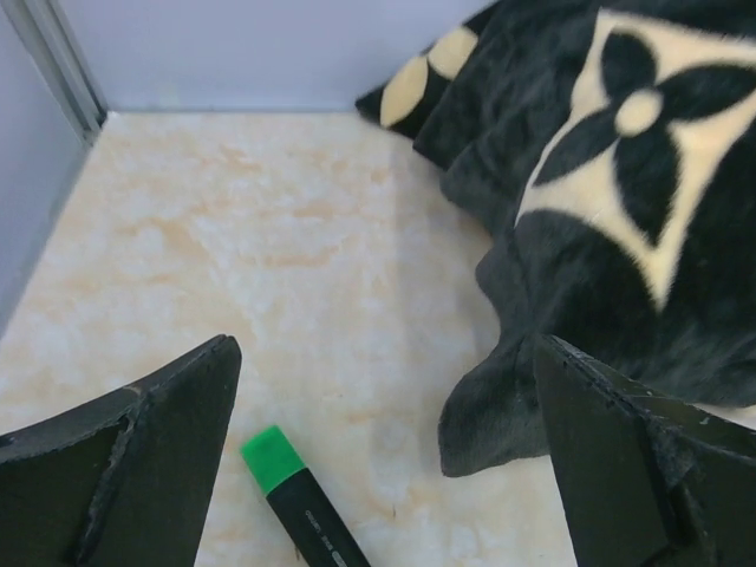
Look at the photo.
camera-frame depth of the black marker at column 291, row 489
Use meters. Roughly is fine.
0.28
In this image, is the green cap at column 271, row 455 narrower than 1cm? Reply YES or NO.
NO.
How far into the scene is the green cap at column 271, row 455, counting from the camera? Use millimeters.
286
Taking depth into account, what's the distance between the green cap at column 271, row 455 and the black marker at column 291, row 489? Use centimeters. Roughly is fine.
2
